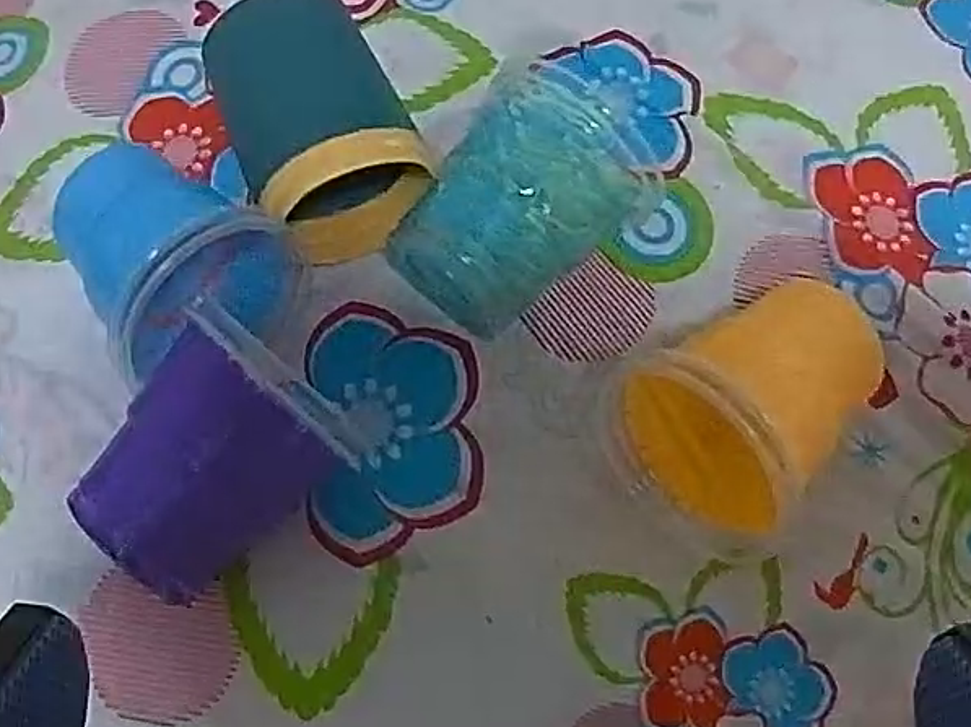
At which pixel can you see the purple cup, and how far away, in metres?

(202, 472), 0.285 meters

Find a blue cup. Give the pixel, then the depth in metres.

(169, 252), 0.299 meters

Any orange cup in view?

Yes

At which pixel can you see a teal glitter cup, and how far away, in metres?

(527, 212), 0.334 meters

